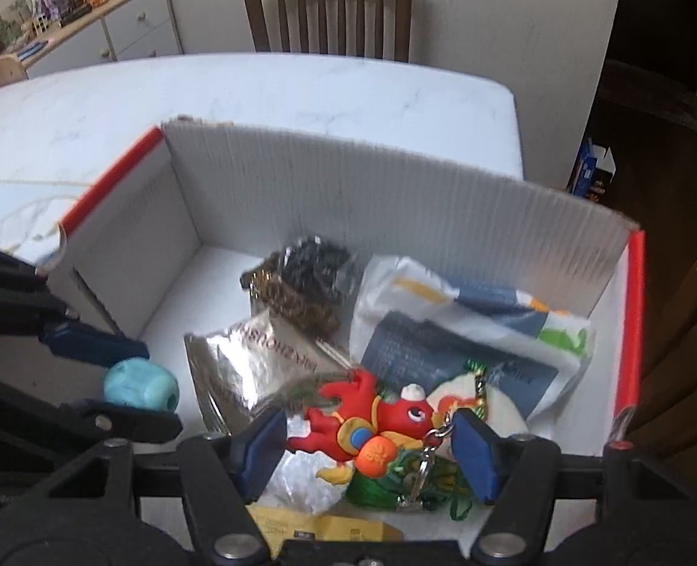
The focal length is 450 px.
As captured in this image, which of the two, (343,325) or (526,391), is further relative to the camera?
(343,325)

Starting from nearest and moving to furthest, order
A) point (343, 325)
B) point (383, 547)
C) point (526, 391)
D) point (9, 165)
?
point (383, 547), point (526, 391), point (343, 325), point (9, 165)

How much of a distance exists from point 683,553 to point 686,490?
0.024 meters

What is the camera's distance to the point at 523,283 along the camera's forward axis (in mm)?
230

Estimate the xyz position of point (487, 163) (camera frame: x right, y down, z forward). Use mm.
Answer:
(121, -107, 375)

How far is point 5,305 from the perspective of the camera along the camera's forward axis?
5.59 inches

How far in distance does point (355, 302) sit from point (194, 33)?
4.493 ft

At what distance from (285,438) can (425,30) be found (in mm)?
1213

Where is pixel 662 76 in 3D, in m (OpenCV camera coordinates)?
(1.880, -1.313, 2.033)

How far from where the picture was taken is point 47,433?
116 mm

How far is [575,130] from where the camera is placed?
1.155 metres

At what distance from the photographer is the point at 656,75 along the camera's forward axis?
2035mm

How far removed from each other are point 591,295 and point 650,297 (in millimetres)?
1241

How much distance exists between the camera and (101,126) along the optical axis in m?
0.488

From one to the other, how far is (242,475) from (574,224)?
0.177m

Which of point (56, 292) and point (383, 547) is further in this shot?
point (56, 292)

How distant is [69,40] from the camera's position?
82.0 centimetres

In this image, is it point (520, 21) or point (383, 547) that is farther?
point (520, 21)

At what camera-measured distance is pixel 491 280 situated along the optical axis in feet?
0.781

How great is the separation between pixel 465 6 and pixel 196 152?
104.1 cm

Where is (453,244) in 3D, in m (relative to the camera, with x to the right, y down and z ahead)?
(0.056, -0.021, 0.233)

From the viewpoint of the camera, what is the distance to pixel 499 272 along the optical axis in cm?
23.2

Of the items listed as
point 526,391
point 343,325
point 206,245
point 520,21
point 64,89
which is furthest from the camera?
point 520,21
